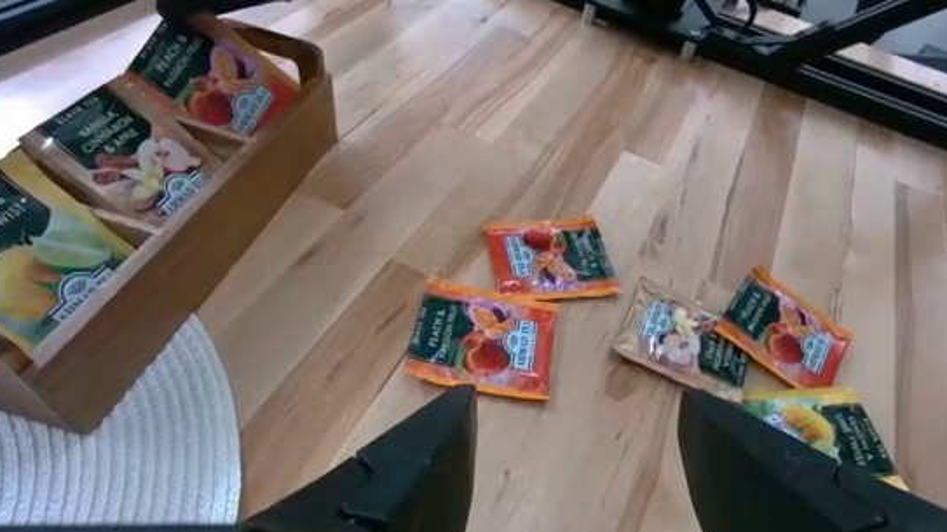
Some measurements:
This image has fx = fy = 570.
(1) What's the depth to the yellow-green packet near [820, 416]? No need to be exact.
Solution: 312 millimeters
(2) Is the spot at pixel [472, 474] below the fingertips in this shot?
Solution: yes
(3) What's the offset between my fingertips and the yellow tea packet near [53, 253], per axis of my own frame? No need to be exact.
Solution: 217 millimeters to the left; 0 millimeters up; 135 millimeters forward
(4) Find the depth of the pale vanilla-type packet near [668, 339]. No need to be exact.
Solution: 326 millimeters
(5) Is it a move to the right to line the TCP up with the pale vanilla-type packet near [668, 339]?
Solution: yes
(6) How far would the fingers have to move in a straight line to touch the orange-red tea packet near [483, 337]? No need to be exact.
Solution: 200 millimeters
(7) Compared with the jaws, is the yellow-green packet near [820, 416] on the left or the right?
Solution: right
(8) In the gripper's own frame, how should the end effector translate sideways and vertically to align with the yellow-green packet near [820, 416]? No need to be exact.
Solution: 145 millimeters to the right; 102 millimeters down
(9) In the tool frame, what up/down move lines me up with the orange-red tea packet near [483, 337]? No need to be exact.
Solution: 58 millimeters down
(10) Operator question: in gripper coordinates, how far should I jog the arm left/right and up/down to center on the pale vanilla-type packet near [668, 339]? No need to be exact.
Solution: 64 millimeters to the right; 67 millimeters down
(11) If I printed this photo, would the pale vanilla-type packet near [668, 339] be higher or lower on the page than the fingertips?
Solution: higher
